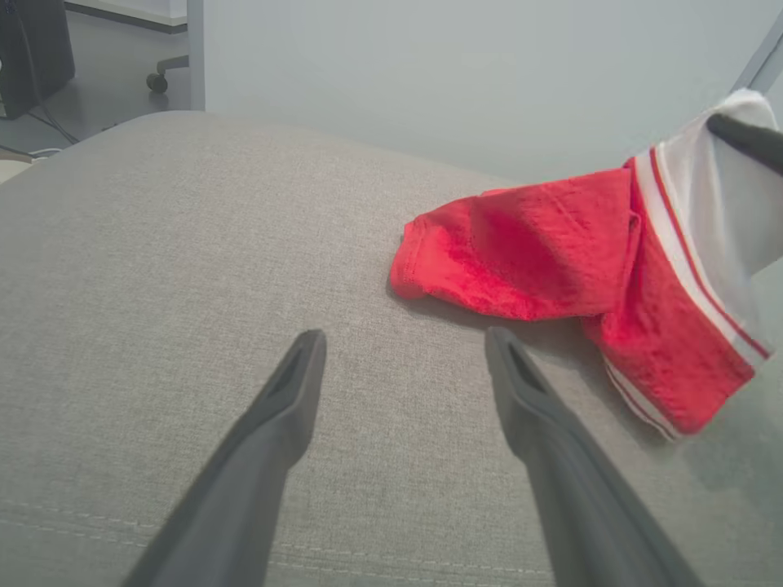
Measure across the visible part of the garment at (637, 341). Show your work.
Actual size: about 16.5 cm
Opposite edges: (574, 177), (674, 437)
Size in pixels = sqrt((674 - 574)^2 + (437 - 177)^2) = 279 px
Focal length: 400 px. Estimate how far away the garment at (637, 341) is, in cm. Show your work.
Depth = focal length * actual size / size in pixels = 400 * 16.5 / 279 = 23.7 cm
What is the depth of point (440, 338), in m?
0.253
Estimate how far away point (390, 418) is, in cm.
21.1
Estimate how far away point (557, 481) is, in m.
0.066
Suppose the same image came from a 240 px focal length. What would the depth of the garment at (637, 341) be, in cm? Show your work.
Depth = focal length * actual size / size in pixels = 240 * 16.5 / 279 = 14.2 cm
